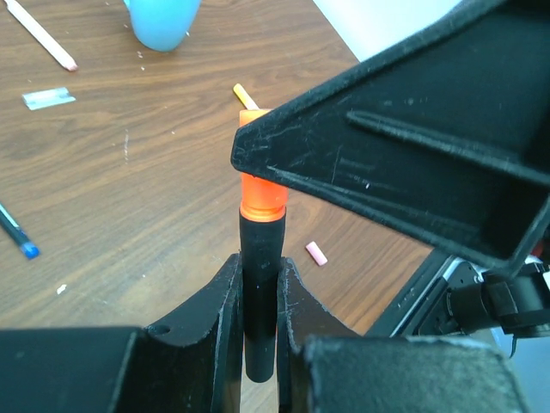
The highlighter @ (260,292) appears at a camera distance of 121 millimeters.
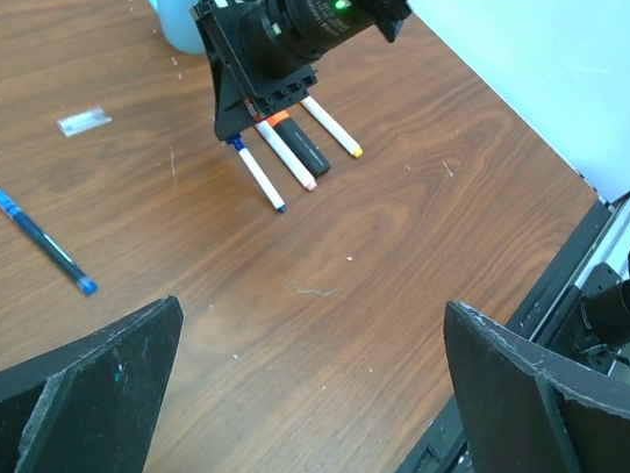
The black highlighter @ (305,149) appears at a camera distance of 489 millimeters.
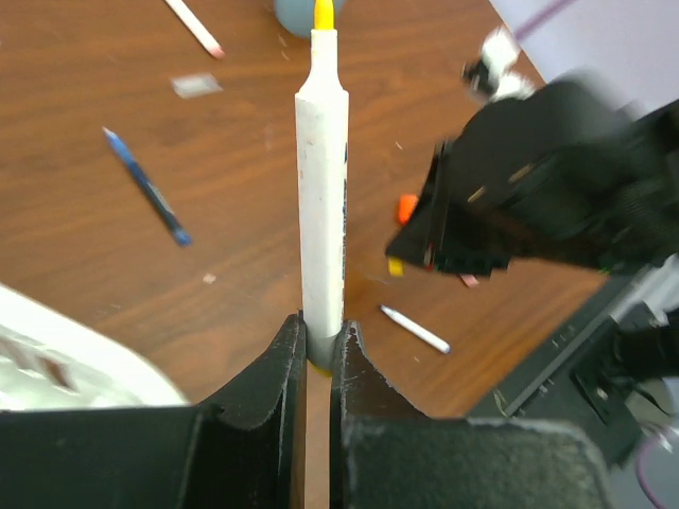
Pixel (448,57) appears at a camera distance of 601 millimeters.
